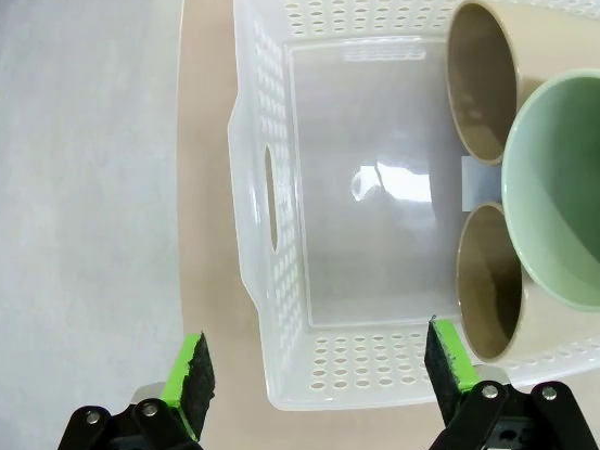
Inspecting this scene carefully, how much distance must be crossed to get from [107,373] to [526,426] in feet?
4.86

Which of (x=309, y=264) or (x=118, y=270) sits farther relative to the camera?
(x=118, y=270)

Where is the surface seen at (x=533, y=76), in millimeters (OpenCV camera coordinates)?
(93, -59, 129)

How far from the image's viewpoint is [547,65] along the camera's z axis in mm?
129

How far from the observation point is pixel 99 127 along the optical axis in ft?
3.66

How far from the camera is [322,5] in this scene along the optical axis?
7.23 inches

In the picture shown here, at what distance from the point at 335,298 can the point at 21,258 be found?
1459 mm

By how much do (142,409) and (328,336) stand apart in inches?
6.61

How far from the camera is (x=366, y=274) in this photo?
9.72 inches

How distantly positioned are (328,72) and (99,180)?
3.704ft

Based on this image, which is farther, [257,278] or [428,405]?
[428,405]

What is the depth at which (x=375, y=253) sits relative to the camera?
244 mm

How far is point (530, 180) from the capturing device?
14.4cm

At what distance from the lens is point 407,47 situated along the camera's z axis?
0.22 meters

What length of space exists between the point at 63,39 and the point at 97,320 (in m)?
0.99

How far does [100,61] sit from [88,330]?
0.92m

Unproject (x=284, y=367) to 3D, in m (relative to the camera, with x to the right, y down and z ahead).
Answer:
(-0.008, 0.076, 0.202)

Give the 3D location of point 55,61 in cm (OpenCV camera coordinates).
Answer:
(-85.0, -56.3, 109.7)

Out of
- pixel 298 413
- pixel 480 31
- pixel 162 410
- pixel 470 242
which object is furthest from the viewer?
pixel 298 413

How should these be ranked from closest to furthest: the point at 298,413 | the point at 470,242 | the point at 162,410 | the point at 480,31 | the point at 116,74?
the point at 162,410, the point at 480,31, the point at 470,242, the point at 298,413, the point at 116,74

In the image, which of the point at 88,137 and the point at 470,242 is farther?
the point at 88,137

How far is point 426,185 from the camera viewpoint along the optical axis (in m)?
0.23

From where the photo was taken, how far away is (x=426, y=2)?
179 mm
